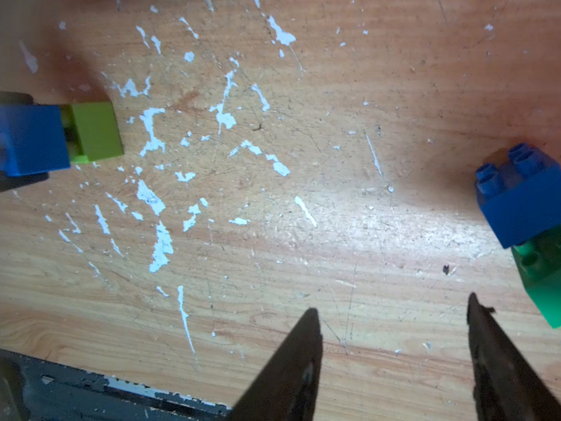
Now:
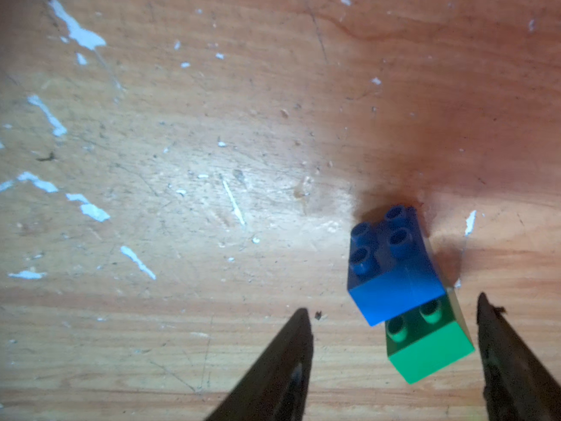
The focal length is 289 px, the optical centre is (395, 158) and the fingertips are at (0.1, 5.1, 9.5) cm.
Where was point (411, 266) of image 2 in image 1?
[540, 180]
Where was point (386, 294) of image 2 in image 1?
[518, 210]
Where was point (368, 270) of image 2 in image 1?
[495, 189]
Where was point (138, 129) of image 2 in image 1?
[311, 99]
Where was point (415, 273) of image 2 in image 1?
[544, 185]
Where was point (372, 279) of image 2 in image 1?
[500, 194]
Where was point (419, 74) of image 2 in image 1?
[529, 12]
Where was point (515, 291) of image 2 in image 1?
out of view
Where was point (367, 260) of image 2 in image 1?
[493, 181]
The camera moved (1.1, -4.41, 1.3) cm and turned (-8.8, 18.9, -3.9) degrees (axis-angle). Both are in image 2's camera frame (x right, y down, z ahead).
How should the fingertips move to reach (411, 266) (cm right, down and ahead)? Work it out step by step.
Same point in image 1: (540, 180)
Lens distortion: small
With the camera's turn undone = (540, 180) rotated by (8.8, -18.9, 3.9) degrees = (434, 141)
Parallax in y = 141 - 266 = -125 px
Pixels from centre = 141 - 158 = -17 px
Depth = (focal length * move down - pixels from centre * move ahead) / parallax = (289 * (-4.41) - (-17) * 1.3) / (-125) = (-1274.49 - (-22.1)) / (-125) = -1252.39 / (-125) = 10.0 cm
Right of the camera ≈ 0.6 cm
Down from the camera ≈ 3.5 cm
Offset = (right, down, depth) - fingertips = (0.6, 3.5, 10.0) - (0.1, 5.1, 9.5) = (0.5, -1.6, 0.5) cm
Would the fingertips close on that exact spot? maybe
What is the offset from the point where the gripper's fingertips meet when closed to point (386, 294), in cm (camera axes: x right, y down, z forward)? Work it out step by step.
Same point in image 1: (518, 210)
Lens distortion: small
With the camera's turn undone = (518, 210) rotated by (8.8, -18.9, 3.9) degrees = (413, 167)
Parallax in y = 167 - 294 = -127 px
Pixels from centre = 167 - 158 = 9 px
Depth = (focal length * move down - pixels from centre * move ahead) / parallax = (289 * (-4.41) - 9 * 1.3) / (-127) = (-1274.49 - 11.7) / (-127) = -1286.19 / (-127) = 10.1 cm
Right of the camera ≈ -0.3 cm
Down from the camera ≈ 4.4 cm
Offset = (right, down, depth) - fingertips = (-0.3, 4.4, 10.1) - (0.1, 5.1, 9.5) = (-0.4, -0.7, 0.6) cm
Would the fingertips close on that exact spot? maybe
